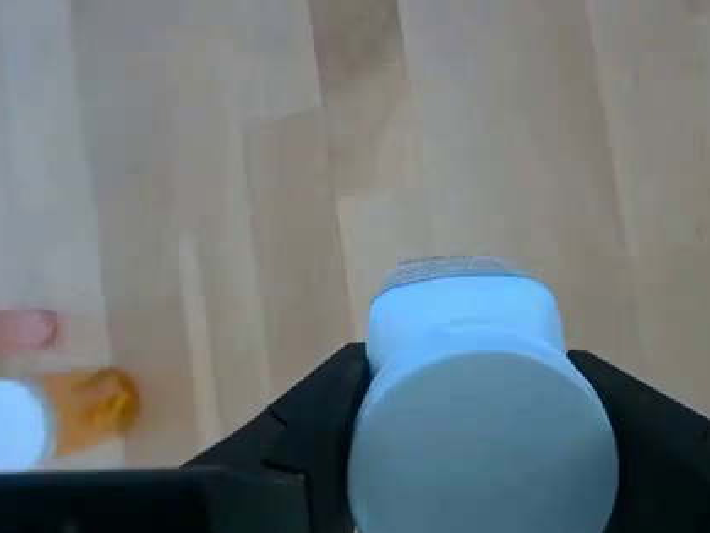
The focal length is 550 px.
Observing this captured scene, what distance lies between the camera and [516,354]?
0.074 m

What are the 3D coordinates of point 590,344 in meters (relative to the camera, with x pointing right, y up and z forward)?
(0.115, -0.038, 0.252)

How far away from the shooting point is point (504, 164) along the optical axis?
26.9cm

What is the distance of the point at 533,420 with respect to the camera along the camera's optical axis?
0.240 feet

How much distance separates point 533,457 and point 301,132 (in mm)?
252

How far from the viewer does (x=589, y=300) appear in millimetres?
254

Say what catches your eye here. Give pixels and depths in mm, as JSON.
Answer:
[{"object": "white-capped round white plastic bottle", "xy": [472, 428], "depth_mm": 74}]

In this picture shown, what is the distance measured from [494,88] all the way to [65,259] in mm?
257

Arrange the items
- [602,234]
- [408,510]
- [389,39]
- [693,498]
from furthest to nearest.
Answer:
1. [389,39]
2. [602,234]
3. [408,510]
4. [693,498]

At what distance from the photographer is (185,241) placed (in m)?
0.315

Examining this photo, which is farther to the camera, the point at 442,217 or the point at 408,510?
the point at 442,217

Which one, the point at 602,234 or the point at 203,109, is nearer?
the point at 602,234

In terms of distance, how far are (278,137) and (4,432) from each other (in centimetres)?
18.6

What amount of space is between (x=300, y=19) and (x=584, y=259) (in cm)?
19.7

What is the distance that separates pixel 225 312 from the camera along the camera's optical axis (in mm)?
306

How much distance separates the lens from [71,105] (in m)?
0.338

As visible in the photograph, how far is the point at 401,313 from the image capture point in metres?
0.098

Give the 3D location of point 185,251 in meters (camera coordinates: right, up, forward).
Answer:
(-0.091, 0.008, 0.314)
